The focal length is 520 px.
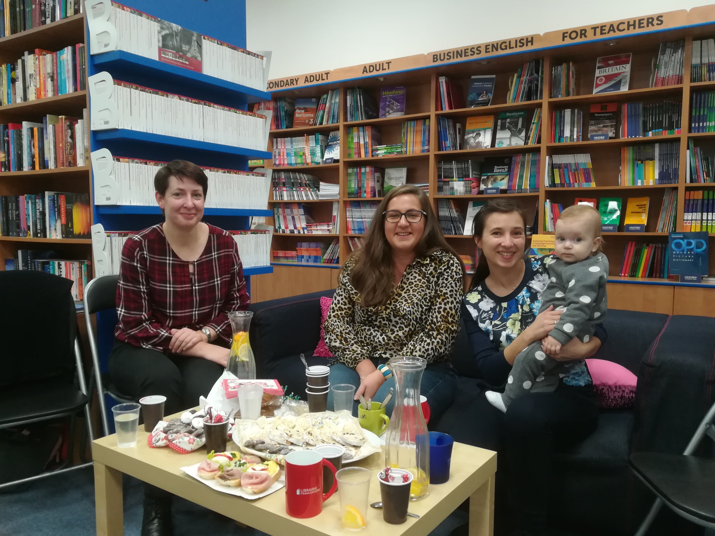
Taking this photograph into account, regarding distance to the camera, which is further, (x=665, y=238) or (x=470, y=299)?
(x=665, y=238)

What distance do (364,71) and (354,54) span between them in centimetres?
87

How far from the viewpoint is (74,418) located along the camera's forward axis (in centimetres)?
210

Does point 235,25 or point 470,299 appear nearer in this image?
point 470,299

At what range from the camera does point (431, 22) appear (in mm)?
4614

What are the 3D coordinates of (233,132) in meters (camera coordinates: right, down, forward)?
(-0.67, -0.73, 2.79)

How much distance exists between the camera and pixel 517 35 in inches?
168

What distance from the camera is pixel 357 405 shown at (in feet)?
5.99

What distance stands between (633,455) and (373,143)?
144 inches

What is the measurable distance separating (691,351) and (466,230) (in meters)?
2.79

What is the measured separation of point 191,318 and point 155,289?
183 millimetres

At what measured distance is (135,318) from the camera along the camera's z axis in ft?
6.54

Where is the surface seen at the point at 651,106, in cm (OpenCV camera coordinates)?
(202, -111, 356)

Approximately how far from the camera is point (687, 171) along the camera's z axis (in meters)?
3.45

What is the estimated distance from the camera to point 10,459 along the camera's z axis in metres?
2.00

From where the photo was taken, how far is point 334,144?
15.5 feet

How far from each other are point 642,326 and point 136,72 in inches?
98.3

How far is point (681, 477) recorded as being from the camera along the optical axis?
1.27 metres

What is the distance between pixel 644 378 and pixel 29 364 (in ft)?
7.24

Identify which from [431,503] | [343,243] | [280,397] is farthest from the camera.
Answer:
[343,243]

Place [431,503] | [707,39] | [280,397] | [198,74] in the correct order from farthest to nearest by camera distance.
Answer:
[707,39] > [198,74] > [280,397] > [431,503]

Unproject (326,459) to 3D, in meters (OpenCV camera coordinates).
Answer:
(-0.06, 0.39, 1.06)
